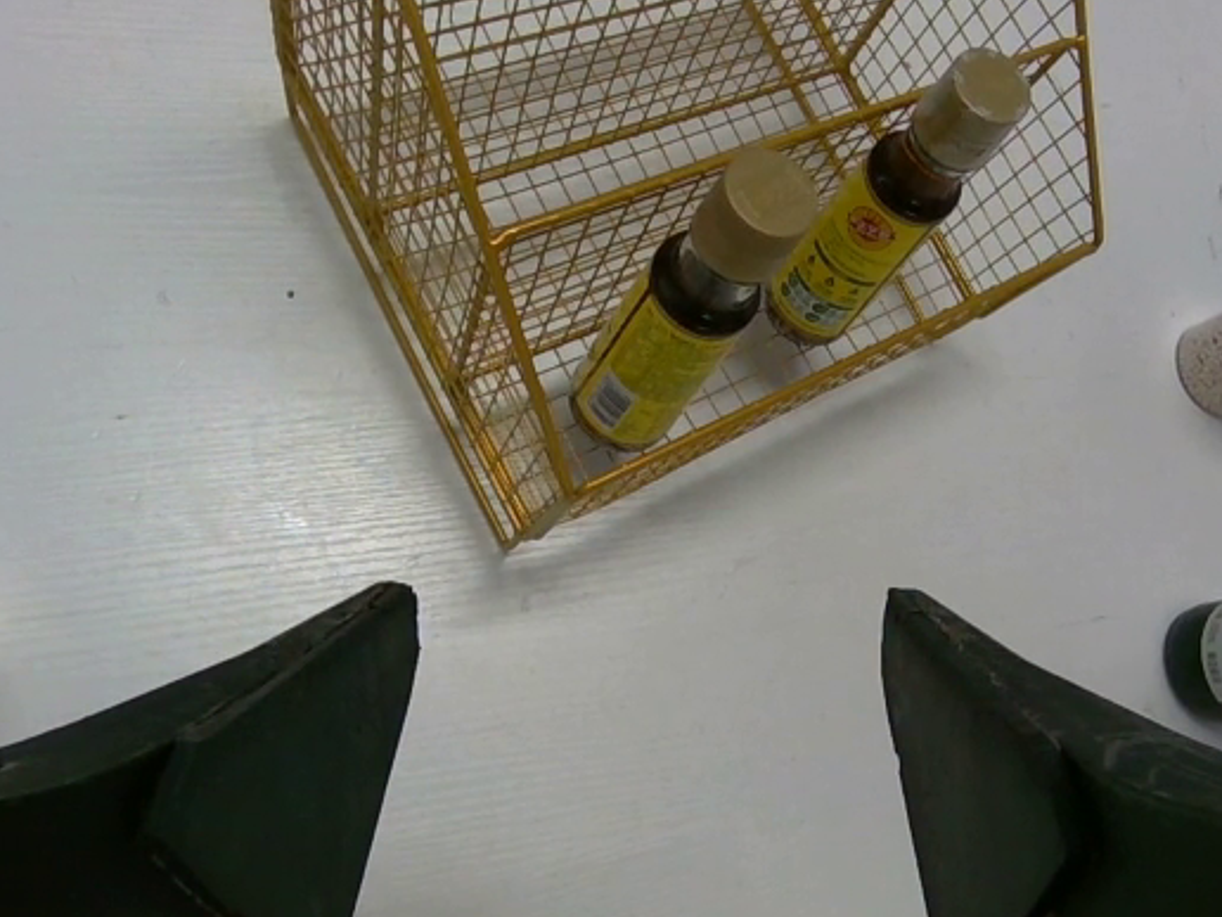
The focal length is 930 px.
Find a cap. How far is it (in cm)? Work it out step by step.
Position in the image: (751, 219)
Endpoints: (717, 270), (792, 161)
Span in pixels = sqrt((792 - 717)^2 + (270 - 161)^2) = 132 px
True span ≈ 3.5 cm
Depth = focal length * true span / span in pixels = 930 * 3.5 / 132 = 24.7 cm
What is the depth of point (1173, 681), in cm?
49.0
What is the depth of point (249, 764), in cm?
9.4
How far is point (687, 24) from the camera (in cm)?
48.3
